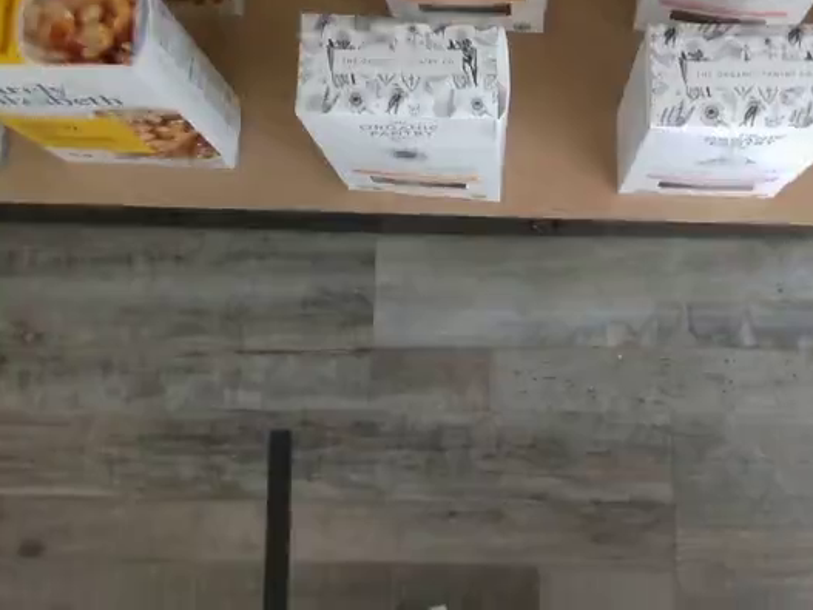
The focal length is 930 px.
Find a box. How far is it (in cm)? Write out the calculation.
Location: (403, 101)
Opposite edges: (298, 98), (506, 115)
Size in pixels = sqrt((506 - 298)**2 + (115 - 98)**2) = 209 px
True size ~ 12.2 cm
Depth = focal length * true size / size in pixels = 930 * 12.2 / 209 = 54.3 cm
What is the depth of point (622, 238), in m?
0.786
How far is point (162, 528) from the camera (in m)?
0.744
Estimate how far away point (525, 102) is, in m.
0.733
